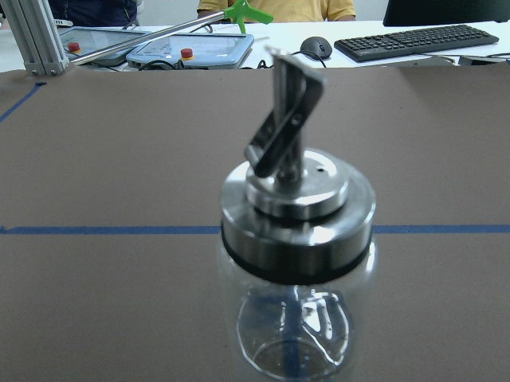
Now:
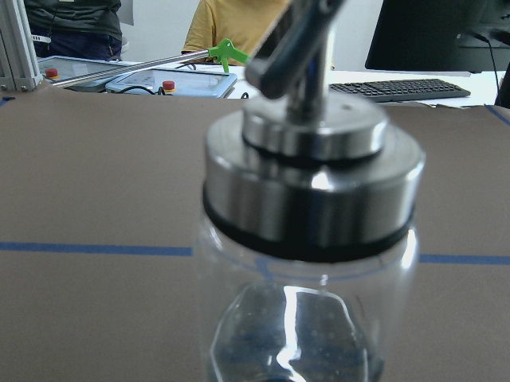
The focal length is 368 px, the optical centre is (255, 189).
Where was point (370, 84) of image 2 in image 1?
[391, 36]
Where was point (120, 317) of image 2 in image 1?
[163, 289]
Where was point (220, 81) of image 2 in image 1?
[237, 43]
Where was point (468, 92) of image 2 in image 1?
[496, 38]
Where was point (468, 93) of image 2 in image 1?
[497, 39]
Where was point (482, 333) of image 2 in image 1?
[471, 297]
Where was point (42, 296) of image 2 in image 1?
[98, 273]
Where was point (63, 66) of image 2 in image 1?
[84, 38]
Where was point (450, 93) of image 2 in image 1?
[476, 41]
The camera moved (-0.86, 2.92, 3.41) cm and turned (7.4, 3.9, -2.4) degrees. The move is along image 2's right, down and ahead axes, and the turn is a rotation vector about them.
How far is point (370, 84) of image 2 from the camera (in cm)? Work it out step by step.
Same point in image 1: (391, 36)
Lens distortion: small
Without the rotation = (391, 36) rotated by (-7.4, -3.9, 2.4) degrees = (363, 97)
Parallax in y = 97 − 84 = 13 px
Pixels from centre = 97 − 189 = -92 px
Depth = (focal length × move down − pixels from centre × move ahead) / parallax = (368 × 2.92 − (-92) × 3.41) / 13 = (1074.56 − (-313.72)) / 13 = 1388.28 / 13 = 106.8 cm
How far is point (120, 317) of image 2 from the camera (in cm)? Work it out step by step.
Same point in image 1: (163, 289)
Lens distortion: small
Without the rotation = (163, 289) rotated by (-7.4, -3.9, 2.4) degrees = (126, 340)
Parallax in y = 340 − 317 = 23 px
Pixels from centre = 340 − 189 = 151 px
Depth = (focal length × move down − pixels from centre × move ahead) / parallax = (368 × 2.92 − 151 × 3.41) / 23 = (1074.56 − 514.91) / 23 = 559.65 / 23 = 24.3 cm
